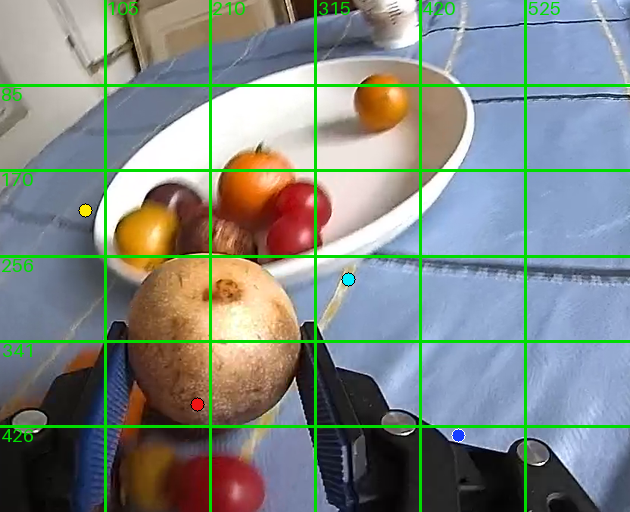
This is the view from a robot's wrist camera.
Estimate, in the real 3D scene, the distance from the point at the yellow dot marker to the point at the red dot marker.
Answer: roughly 14.1 inches
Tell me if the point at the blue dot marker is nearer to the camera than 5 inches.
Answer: no
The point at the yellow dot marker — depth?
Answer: roughly 15.6 inches
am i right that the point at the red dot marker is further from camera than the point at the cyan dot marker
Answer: no
